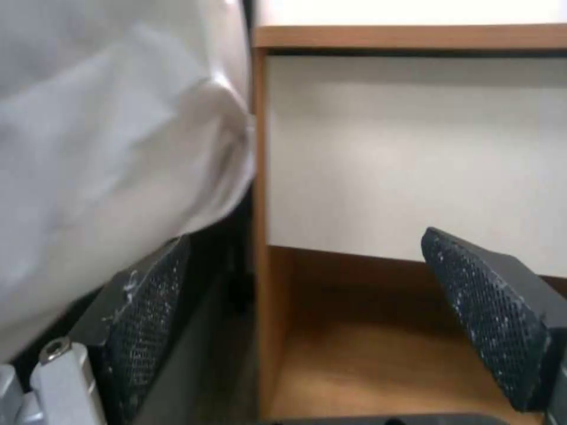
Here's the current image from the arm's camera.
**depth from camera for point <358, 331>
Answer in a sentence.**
I'd estimate 0.558 m.

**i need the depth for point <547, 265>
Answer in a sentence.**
Point <547, 265> sits about 0.279 m away.

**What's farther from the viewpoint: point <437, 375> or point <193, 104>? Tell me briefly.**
Farther: point <437, 375>

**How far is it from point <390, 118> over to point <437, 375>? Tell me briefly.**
0.384 m

